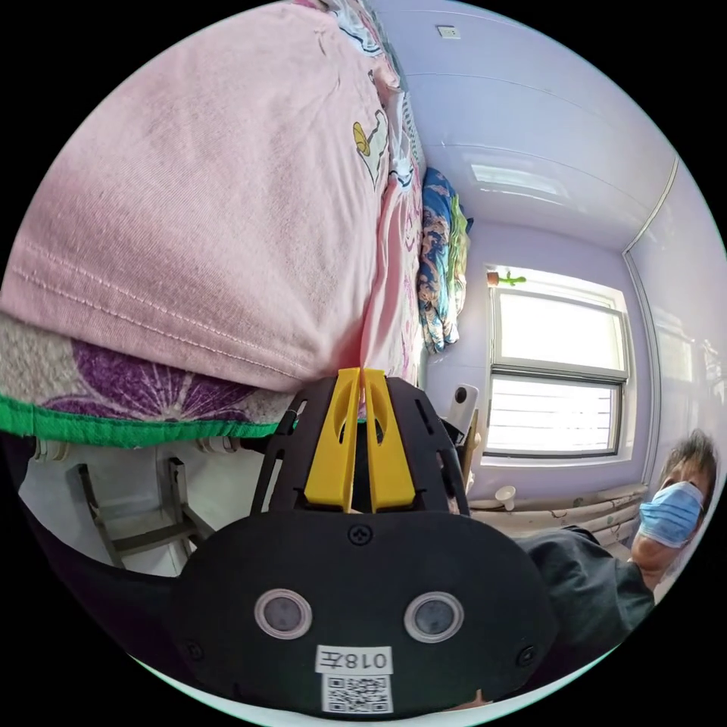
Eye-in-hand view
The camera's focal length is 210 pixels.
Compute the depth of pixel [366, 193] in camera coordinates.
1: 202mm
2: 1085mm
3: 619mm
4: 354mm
1: 202mm
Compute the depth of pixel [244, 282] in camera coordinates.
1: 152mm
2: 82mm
2: 82mm
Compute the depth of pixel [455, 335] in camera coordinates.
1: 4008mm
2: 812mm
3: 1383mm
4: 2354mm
3: 1383mm
